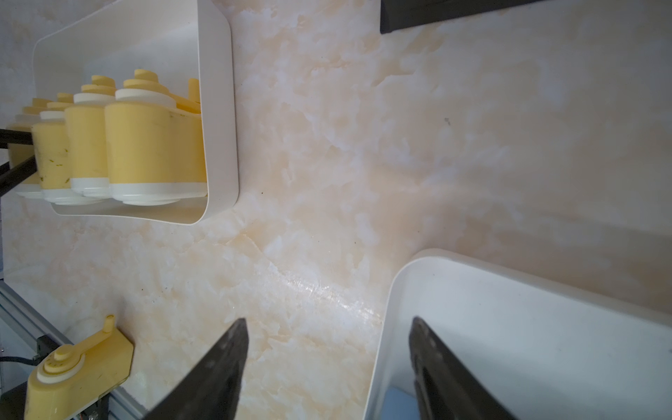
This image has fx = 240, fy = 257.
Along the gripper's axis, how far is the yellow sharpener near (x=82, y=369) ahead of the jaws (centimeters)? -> 9.4cm.
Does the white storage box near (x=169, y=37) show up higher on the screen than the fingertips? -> Yes.
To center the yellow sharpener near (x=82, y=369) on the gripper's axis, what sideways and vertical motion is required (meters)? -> Left: 0.279m; down: 0.188m.
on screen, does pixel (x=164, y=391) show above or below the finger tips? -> Below.
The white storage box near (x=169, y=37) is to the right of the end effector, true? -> No.
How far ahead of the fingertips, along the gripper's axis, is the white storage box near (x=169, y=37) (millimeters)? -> 227mm.
